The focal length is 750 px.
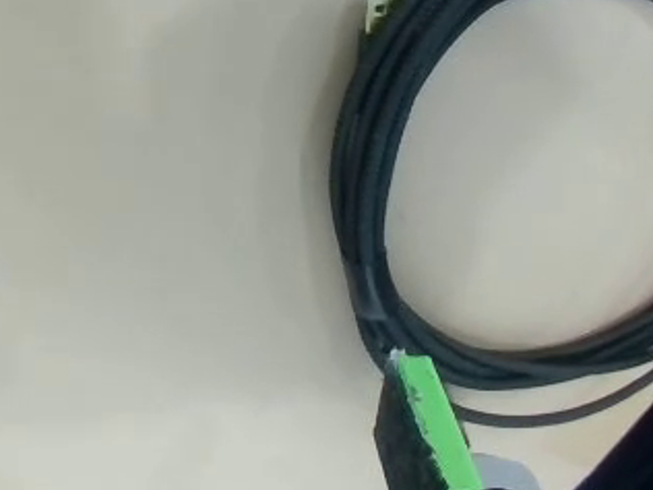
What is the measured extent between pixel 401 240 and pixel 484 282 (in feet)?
0.114

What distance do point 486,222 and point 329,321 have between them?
0.185 feet

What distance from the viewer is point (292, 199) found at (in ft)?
0.678

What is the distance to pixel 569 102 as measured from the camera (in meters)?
0.213

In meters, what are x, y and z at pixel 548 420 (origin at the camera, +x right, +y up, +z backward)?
(0.080, -0.064, -0.259)

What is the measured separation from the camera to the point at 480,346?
251mm

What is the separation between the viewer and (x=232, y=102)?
0.189m

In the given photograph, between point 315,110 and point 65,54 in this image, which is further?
point 315,110

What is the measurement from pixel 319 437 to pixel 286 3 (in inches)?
5.72

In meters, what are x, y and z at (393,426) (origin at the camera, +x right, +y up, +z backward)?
(0.012, -0.032, -0.130)

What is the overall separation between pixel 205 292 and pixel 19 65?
0.083 m

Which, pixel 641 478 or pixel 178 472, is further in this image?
pixel 641 478

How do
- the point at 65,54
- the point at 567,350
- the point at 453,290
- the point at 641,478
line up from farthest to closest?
the point at 641,478 > the point at 567,350 > the point at 453,290 > the point at 65,54

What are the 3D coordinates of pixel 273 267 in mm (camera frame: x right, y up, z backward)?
(-15, -7, -215)

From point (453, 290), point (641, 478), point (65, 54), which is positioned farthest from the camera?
point (641, 478)

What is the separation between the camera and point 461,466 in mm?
106

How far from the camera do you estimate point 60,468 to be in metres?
0.235

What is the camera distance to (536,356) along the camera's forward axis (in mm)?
254

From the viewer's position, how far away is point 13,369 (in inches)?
8.35

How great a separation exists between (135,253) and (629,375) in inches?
7.65

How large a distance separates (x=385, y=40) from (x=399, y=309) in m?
0.079

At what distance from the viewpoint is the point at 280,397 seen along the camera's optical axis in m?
0.240
